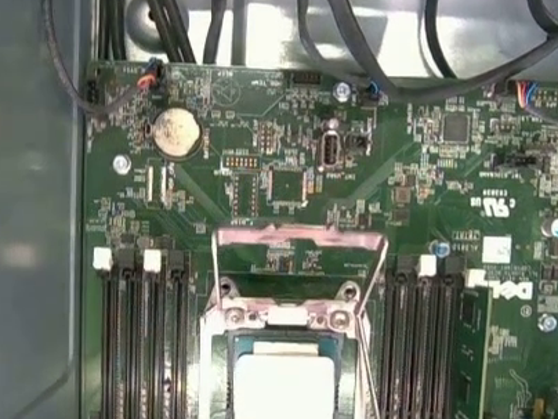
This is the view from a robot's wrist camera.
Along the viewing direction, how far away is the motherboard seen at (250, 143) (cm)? 24.6 cm
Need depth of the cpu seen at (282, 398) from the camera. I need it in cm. 23.7 cm
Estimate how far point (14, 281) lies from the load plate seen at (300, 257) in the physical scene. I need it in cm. 11.9 cm
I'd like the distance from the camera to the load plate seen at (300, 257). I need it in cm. 24.6 cm
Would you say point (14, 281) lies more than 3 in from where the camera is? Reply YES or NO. YES
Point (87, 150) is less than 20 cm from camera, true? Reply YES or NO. NO
